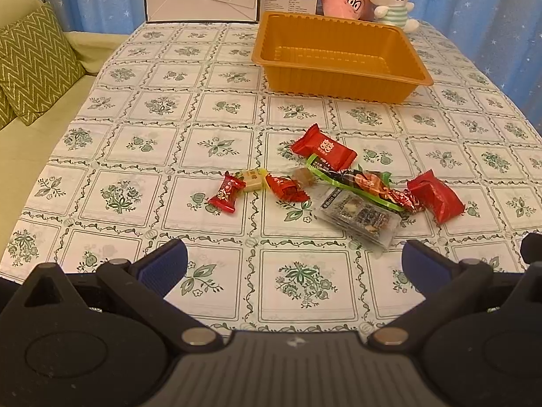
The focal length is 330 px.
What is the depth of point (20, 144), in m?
0.816
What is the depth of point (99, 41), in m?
1.053
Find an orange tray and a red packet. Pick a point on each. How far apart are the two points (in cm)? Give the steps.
Orange tray: pixel (304, 53), depth: about 60.5 cm
Red packet: pixel (224, 199), depth: about 33.0 cm
Offset in the image plane: about 26.1 cm
Depth offset = 60.5 - 33.0 = 27.5 cm
Straight-line distance = sqrt(offset in the image plane^2 + depth offset^2) = sqrt(26.1^2 + 27.5^2) = 37.9 cm
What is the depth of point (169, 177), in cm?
35.9
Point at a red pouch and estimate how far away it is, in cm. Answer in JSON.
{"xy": [431, 192], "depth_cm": 34.5}
